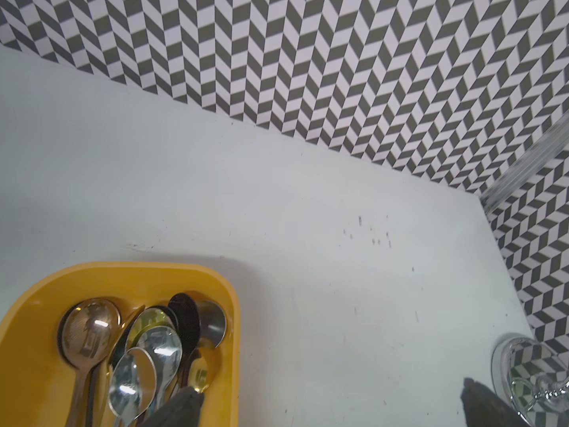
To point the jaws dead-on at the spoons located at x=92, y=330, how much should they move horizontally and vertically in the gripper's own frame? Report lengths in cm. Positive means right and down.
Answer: [-20.8, 9.2]
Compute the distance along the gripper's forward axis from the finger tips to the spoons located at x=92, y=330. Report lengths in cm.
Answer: 12.1
